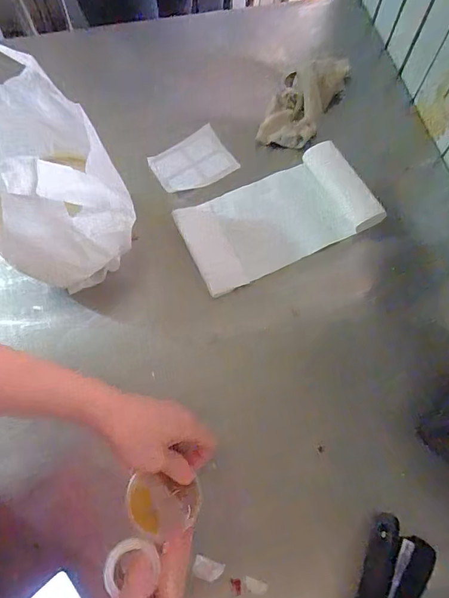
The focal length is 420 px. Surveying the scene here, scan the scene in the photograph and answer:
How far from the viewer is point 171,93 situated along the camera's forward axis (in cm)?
85.6

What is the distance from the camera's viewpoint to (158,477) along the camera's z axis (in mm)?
419

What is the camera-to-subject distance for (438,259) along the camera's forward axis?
2.113ft

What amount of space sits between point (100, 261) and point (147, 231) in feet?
0.406

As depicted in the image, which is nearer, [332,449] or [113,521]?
[113,521]

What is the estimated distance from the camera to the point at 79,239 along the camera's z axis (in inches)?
18.09

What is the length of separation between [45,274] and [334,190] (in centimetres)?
40.4

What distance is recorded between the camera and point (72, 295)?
1.906 ft

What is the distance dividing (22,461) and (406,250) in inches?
23.46

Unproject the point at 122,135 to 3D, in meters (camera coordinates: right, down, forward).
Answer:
(-0.221, -0.356, 0.920)

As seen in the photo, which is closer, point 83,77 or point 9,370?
point 9,370

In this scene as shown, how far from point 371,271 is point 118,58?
24.30 inches

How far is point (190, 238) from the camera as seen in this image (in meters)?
0.596

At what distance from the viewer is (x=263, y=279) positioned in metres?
0.581

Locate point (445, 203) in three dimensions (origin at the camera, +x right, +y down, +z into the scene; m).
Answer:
(0.352, -0.153, 0.675)

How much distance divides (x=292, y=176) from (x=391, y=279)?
0.695 feet

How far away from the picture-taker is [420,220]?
0.670 meters

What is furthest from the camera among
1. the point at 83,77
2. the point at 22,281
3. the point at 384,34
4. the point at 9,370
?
the point at 83,77

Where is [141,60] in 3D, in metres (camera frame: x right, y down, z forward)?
(-0.158, -0.456, 0.811)

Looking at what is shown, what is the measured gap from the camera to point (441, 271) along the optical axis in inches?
25.09

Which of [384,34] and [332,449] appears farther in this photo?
[384,34]

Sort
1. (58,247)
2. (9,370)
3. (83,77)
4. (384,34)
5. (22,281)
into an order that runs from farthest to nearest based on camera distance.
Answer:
(83,77)
(384,34)
(22,281)
(58,247)
(9,370)

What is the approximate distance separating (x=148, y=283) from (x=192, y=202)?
0.457 ft
